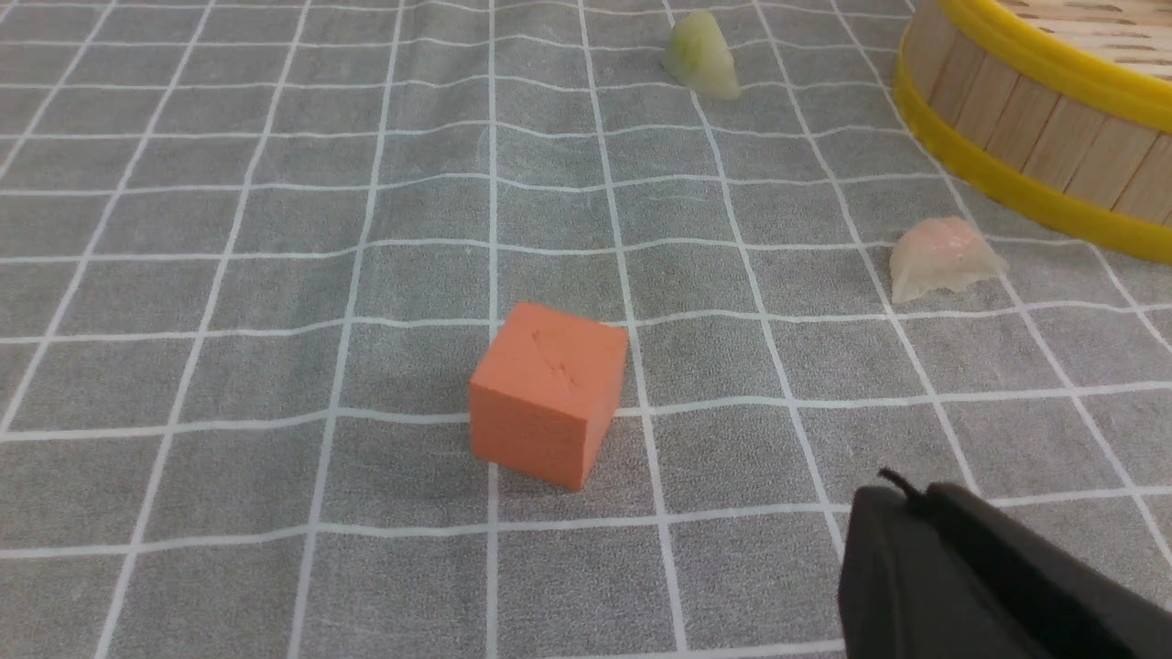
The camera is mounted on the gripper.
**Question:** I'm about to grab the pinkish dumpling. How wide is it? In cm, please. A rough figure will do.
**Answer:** 3

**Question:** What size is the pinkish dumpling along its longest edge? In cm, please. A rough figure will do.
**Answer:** 4

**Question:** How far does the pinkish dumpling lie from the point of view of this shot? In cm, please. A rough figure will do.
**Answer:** 32

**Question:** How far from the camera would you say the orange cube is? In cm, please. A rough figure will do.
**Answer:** 22

